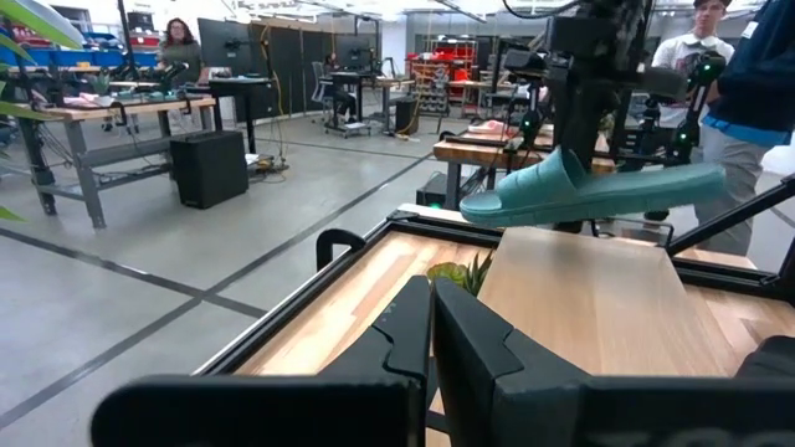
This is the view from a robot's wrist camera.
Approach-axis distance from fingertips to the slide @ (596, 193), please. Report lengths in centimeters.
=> roughly 30.8 centimeters
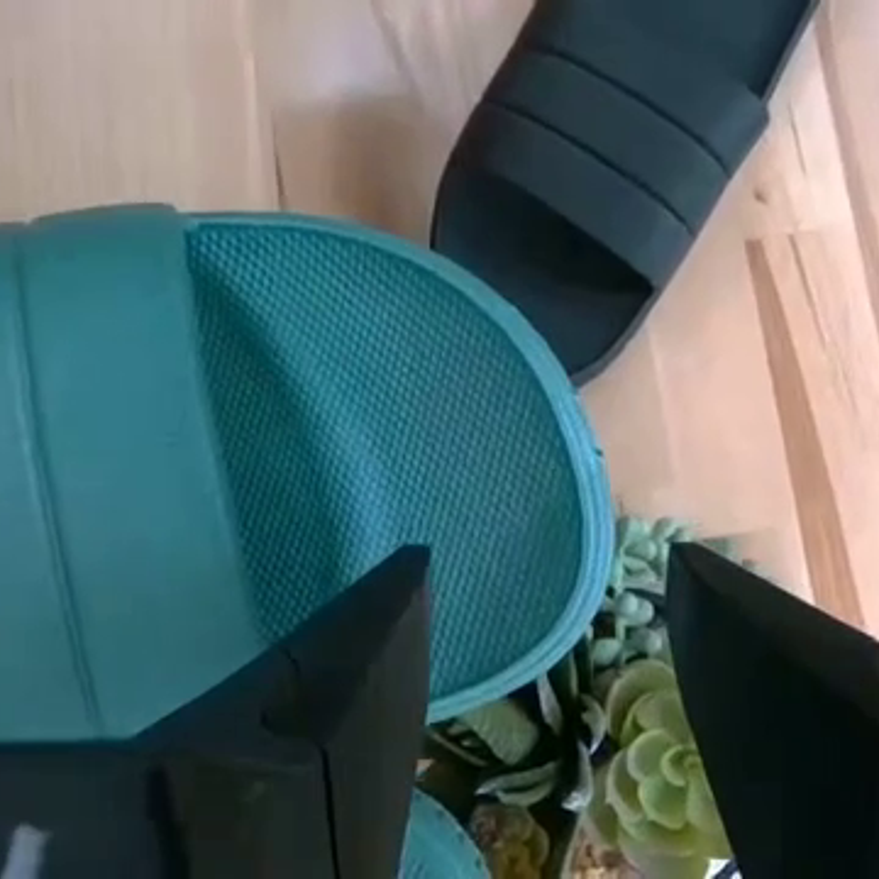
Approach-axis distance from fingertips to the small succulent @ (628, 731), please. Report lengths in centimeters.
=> roughly 8.9 centimeters
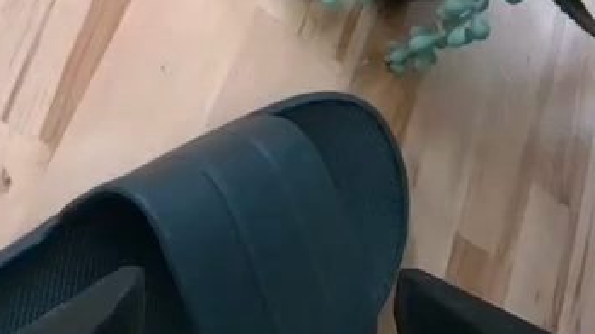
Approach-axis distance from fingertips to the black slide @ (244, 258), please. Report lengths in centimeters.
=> roughly 4.2 centimeters
